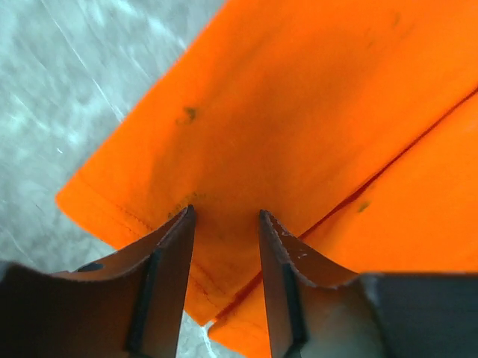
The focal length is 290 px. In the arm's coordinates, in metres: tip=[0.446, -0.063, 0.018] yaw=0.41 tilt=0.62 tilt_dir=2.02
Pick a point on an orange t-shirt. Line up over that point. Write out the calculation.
Orange t-shirt: at (299, 112)
Going straight down, the gripper lands at: (226, 213)
Error right in the image ≈ 0.033 m
Error up in the image ≈ 0.052 m
Image right, in the arm's axes = (cos(yaw), sin(yaw)) = (cos(0.41), sin(0.41)) = (0.917, 0.399)
Image up, in the arm's axes = (-sin(yaw), cos(yaw)) = (-0.399, 0.917)
Move = error right × image right + error up × image up = 0.033 × (0.917, 0.399) + 0.052 × (-0.399, 0.917) = (0.010, 0.061) m
Goal = tip + move = (0.446, -0.063) + (0.010, 0.061) = (0.456, -0.002) m
Length of the move = √(0.010² + 0.061²) = 0.062 m
Already lined up (within 0.02 m)? 0.062 ≥ 0.02, so no
